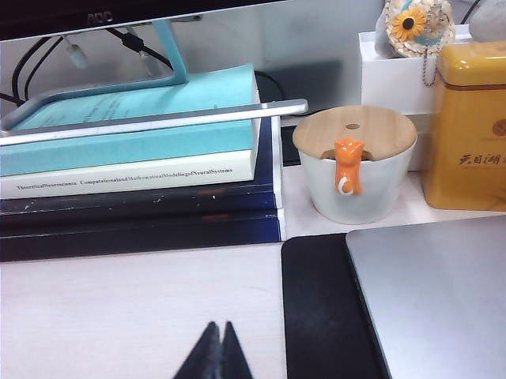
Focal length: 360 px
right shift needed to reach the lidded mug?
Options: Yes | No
Yes
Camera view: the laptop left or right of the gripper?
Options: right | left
right
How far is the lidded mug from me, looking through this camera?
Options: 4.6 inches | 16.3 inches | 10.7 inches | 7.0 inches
10.7 inches
